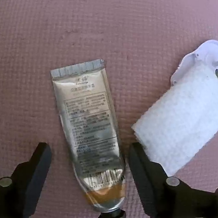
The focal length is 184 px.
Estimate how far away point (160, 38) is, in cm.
11.6
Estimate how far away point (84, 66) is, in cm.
11.3
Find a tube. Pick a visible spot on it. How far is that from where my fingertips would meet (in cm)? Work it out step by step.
Where the fingertips would meet: at (90, 150), depth ≈ 12.9 cm
Tube: at (90, 129), depth ≈ 11.0 cm
Ahead = object depth - fingertip depth = 11.0 - 12.9 = -1.9 cm
Right of the fingertips ≈ -0.1 cm
Down from the fingertips ≈ -1.9 cm
Straight-line distance = sqrt(ahead^2 + right^2 + down^2) = sqrt((-1.9)^2 + (-0.1)^2 + (-1.9)^2) = 2.7 cm
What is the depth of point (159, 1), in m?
0.117
